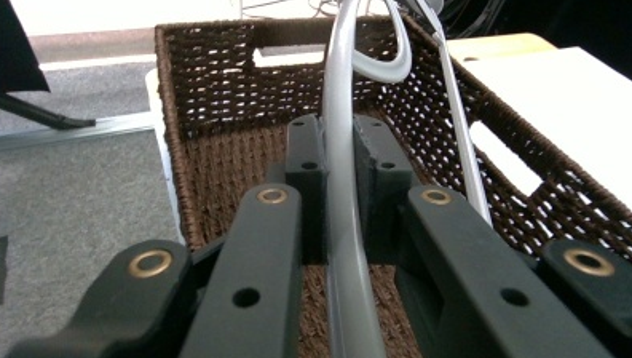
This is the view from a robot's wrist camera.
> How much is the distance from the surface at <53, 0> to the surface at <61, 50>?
0.19 m.
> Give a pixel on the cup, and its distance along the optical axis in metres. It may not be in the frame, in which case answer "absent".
absent
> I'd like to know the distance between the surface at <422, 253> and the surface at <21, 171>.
1.30 m.
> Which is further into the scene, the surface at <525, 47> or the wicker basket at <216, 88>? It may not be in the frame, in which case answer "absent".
The surface at <525, 47>.
